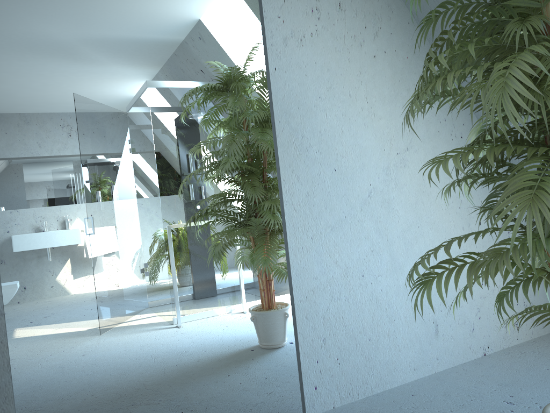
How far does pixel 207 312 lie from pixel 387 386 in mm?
1003

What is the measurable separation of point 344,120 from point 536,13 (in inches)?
39.6

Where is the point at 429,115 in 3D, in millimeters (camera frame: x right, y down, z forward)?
(810, -475, 2497)

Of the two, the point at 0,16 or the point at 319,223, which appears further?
the point at 319,223

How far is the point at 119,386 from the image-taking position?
177cm

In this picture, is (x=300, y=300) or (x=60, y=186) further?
(x=300, y=300)

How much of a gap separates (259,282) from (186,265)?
330 mm

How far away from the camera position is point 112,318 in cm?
176

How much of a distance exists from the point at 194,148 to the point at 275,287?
2.27 feet

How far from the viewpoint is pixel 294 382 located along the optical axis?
6.87ft

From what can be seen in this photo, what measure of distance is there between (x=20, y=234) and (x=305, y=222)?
113 cm

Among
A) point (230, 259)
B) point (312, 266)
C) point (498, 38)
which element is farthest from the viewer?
point (312, 266)

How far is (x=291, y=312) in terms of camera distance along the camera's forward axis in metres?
2.10

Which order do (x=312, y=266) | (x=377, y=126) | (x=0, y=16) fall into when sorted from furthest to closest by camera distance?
(x=377, y=126), (x=312, y=266), (x=0, y=16)

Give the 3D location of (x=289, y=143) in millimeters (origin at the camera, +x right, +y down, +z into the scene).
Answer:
(63, -277, 2112)

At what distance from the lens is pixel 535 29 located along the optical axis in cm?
136

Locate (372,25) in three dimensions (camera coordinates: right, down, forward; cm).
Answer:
(48, -89, 235)

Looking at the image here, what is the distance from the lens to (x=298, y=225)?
2.12 metres

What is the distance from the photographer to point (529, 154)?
1.16 meters

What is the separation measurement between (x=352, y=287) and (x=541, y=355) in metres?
1.16

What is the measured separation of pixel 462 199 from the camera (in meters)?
2.58

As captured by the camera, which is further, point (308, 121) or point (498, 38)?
point (308, 121)

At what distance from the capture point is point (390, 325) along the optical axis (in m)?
2.32
